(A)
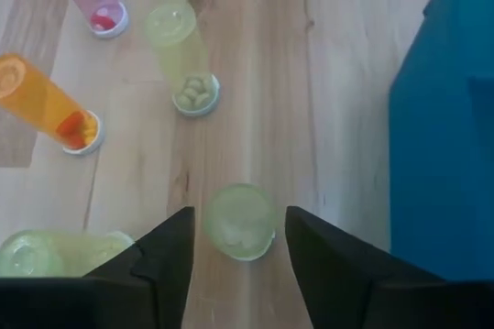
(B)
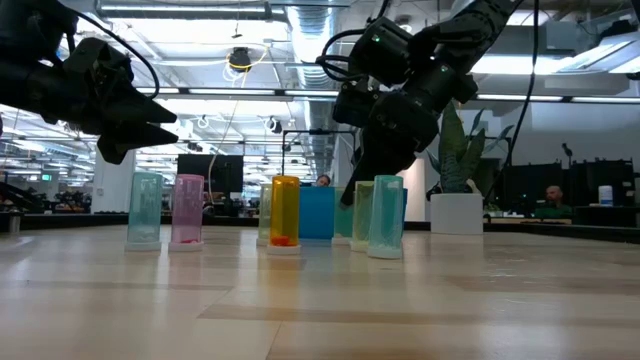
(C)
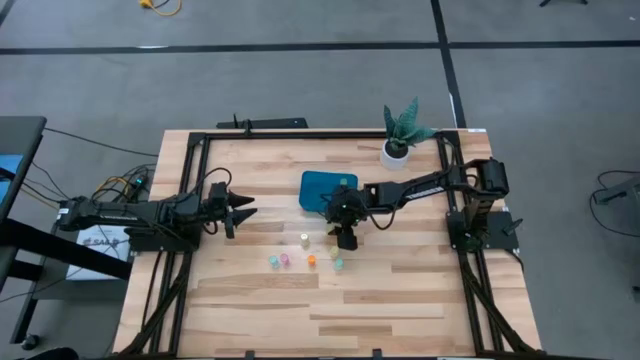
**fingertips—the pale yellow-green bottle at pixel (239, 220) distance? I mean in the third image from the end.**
3.9 centimeters

